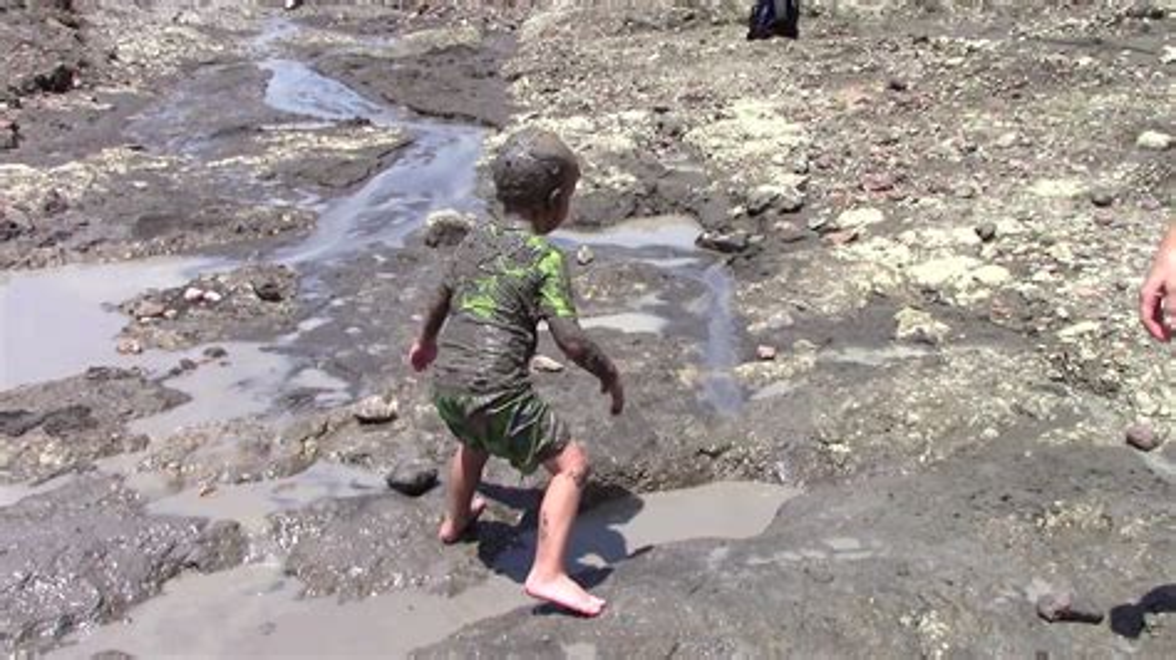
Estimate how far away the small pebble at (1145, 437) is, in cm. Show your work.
Endpoints: (1125, 438), (1162, 438)
Physical size: about 13.0 cm
Apparent size = 1162 - 1125 = 37 px
Focal length: about 1140 px
Depth = focal length * physical size / apparent size = 1140 * 13.0 / 37 = 400.5 cm
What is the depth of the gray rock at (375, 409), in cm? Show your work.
Endpoints: (352, 409), (398, 409)
Physical size: about 17.5 cm
Apparent size = 398 - 352 = 46 px
Depth = focal length * physical size / apparent size = 1140 * 17.5 / 46 = 433.7 cm
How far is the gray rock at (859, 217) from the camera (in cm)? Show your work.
Endpoints: (835, 218), (884, 217)
Physical size: about 27.2 cm
Apparent size = sqrt((884 - 835)^2 + (218 - 217)^2) = 49 px
Depth = focal length * physical size / apparent size = 1140 * 27.2 / 49 = 632.8 cm
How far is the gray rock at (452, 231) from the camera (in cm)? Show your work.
Endpoints: (424, 225), (474, 225)
Physical size: about 28.3 cm
Apparent size = 474 - 424 = 50 px
Depth = focal length * physical size / apparent size = 1140 * 28.3 / 50 = 645.2 cm
